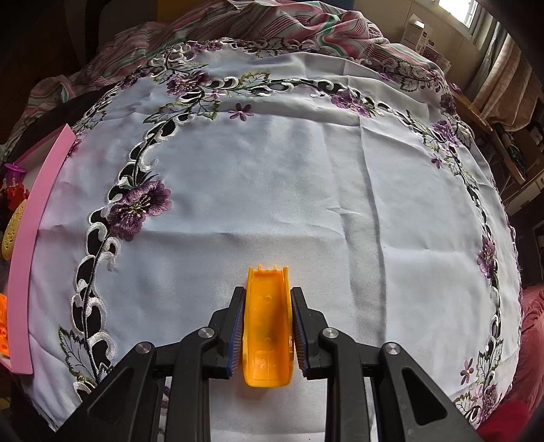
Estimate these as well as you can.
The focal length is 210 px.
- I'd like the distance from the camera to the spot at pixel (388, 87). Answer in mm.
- 235 mm.
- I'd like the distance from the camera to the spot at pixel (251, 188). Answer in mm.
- 159 mm.
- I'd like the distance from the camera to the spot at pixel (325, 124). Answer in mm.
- 198 mm.
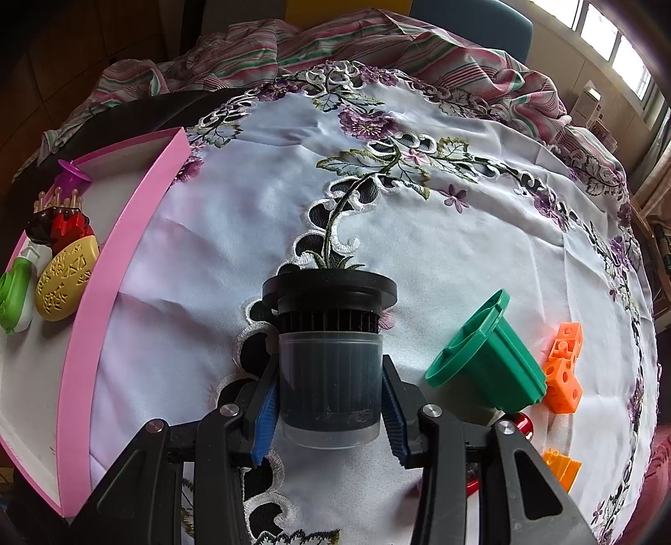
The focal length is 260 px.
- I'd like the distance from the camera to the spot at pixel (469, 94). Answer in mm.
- 266 mm.
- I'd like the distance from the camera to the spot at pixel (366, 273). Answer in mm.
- 92 mm.
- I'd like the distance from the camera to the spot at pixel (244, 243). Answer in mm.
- 154 mm.
